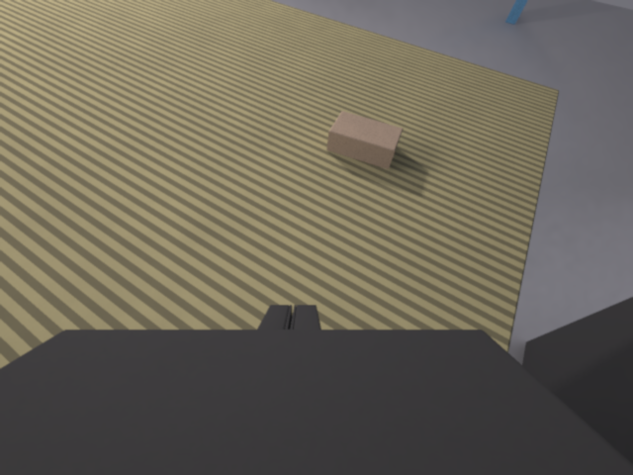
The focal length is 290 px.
How far should the hand move laterally to line up with the box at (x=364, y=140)?
A: 55 mm left
B: 55 mm right

B: 55 mm right

Left/right offset of the point at (x=152, y=136) with respect to the end effector?
A: 149 mm right
B: 149 mm left

B: 149 mm left

how far is the hand from the point at (x=54, y=66) at the finger tips
A: 308 mm
B: 441 mm

B: 441 mm

How much further along its pointing direction must the tool tip go to reach the level of the box?
A: 164 mm
B: 233 mm
C: 82 mm
D: 116 mm

A: 164 mm

Give the along-axis distance from the fingertip plane to the point at (x=214, y=257).
A: 88 mm
B: 188 mm
C: 400 mm

A: 88 mm

So is the point at (x=214, y=257) left of the fingers, or right of them?
A: right
B: left

B: left

For alignment with the box, how much vertical motion in the tool frame does the gripper need?
A: 94 mm up
B: 94 mm down

A: 94 mm up

